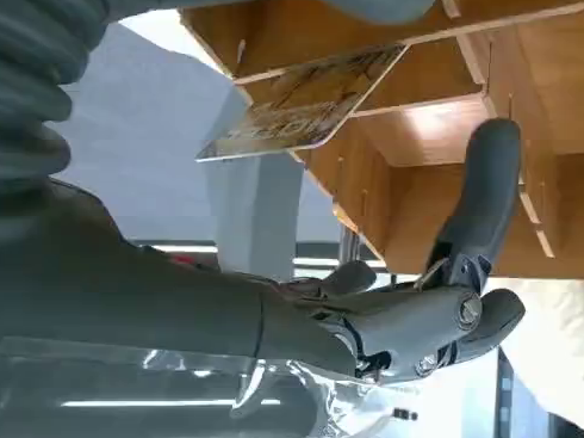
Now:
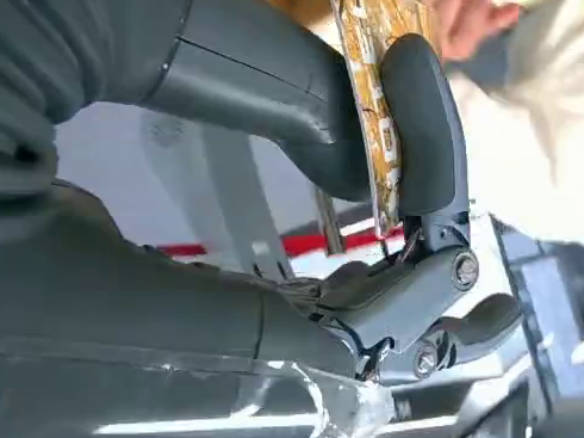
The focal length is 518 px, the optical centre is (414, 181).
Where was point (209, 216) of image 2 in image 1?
[236, 240]
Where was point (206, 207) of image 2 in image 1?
[238, 230]
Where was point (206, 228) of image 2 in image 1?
[230, 250]
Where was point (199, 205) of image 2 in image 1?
[232, 226]
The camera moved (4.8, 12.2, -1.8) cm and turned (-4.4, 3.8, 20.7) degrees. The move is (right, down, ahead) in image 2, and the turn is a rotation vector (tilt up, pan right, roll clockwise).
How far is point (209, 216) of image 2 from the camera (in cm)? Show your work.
In image 1: (236, 240)
Lens distortion: small
Without the rotation = (236, 240) rotated by (4.4, -3.8, -20.7) degrees = (225, 268)
Shift in y = 268 − 216 = 52 px
Pixels from centre = 268 − 181 = 87 px
Depth = (focal length × move down − pixels from centre × move ahead) ÷ shift = (518 × 12.2 − 87 × (-1.8)) ÷ 52 = (6319.6 − (-156.6)) ÷ 52 = 6476.2 ÷ 52 = 124.5 cm
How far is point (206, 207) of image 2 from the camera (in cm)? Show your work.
In image 1: (238, 230)
Lens distortion: small
Without the rotation = (238, 230) rotated by (4.4, -3.8, -20.7) degrees = (224, 258)
Shift in y = 258 − 207 = 51 px
Pixels from centre = 258 − 181 = 77 px
Depth = (focal length × move down − pixels from centre × move ahead) ÷ shift = (518 × 12.2 − 77 × (-1.8)) ÷ 51 = (6319.6 − (-138.6)) ÷ 51 = 6458.2 ÷ 51 = 126.6 cm
